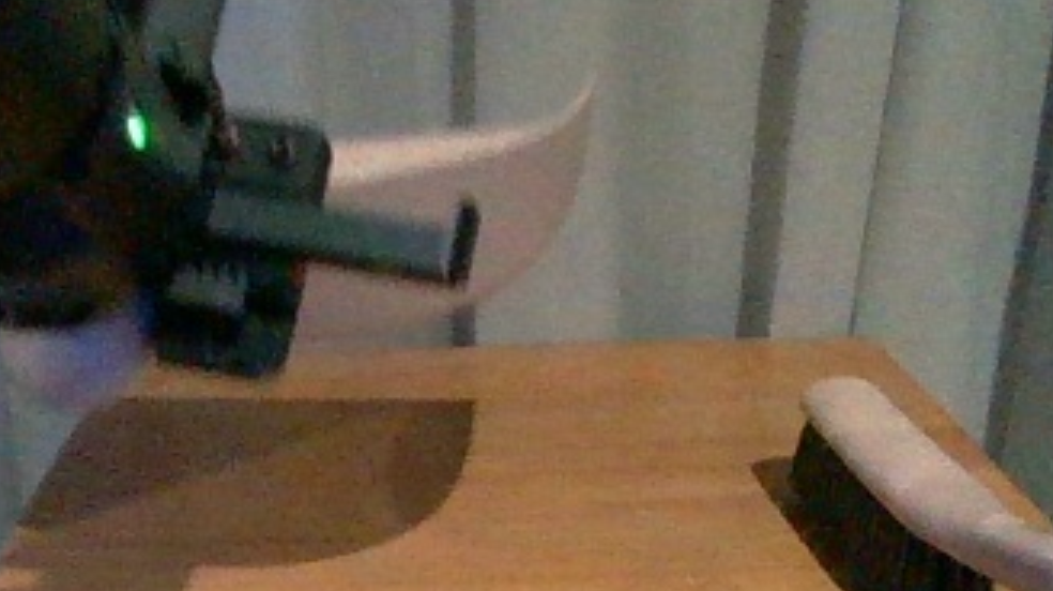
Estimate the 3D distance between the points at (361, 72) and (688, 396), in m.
0.273
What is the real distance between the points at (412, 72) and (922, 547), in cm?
42.1
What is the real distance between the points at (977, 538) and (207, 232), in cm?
34.0
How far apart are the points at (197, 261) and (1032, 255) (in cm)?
74.8
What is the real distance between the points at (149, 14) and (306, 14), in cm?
51.6
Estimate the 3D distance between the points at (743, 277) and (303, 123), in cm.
60.3
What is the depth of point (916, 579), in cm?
48.8
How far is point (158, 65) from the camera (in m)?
0.251
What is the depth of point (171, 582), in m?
0.561
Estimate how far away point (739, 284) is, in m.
0.828
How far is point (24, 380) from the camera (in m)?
0.278
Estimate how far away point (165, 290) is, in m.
0.272
